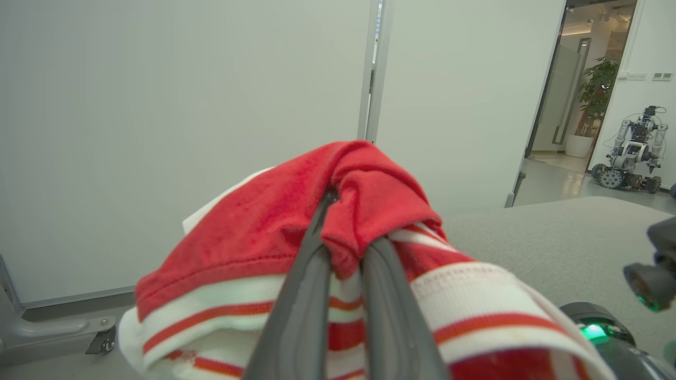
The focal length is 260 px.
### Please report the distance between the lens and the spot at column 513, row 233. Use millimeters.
613

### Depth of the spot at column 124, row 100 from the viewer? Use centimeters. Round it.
58

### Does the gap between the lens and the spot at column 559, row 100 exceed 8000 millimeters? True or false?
false

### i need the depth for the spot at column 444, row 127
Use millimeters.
1070

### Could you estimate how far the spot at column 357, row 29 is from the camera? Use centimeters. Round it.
79

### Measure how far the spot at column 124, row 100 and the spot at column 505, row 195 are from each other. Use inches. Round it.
66

